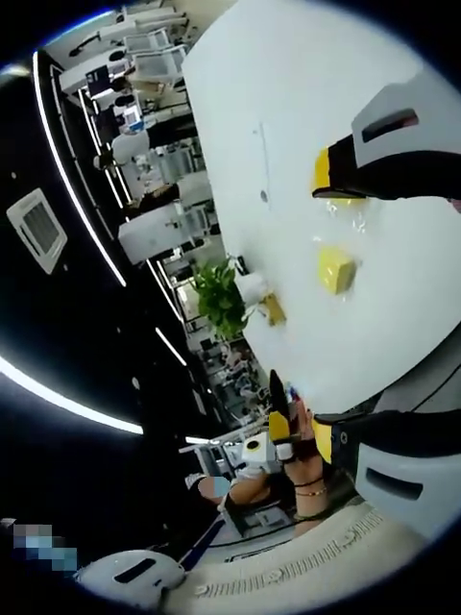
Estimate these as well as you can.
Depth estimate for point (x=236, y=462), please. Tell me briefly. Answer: The photo places point (x=236, y=462) at a depth of 1.90 m.
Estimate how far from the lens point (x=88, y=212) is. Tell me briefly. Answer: Point (x=88, y=212) appears at a camera distance of 3.83 m.
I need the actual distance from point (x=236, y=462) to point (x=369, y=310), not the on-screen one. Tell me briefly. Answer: The estimated distance from point (x=369, y=310) to point (x=236, y=462) is 2.43 m.
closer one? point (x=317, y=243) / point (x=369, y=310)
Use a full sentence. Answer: Between point (x=317, y=243) and point (x=369, y=310), the lens is nearest to point (x=369, y=310).
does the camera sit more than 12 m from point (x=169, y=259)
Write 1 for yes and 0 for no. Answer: 0
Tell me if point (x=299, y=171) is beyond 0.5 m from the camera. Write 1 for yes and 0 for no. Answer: 0
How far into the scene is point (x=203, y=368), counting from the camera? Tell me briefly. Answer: The z-distance from the camera to point (x=203, y=368) is 5.72 m.
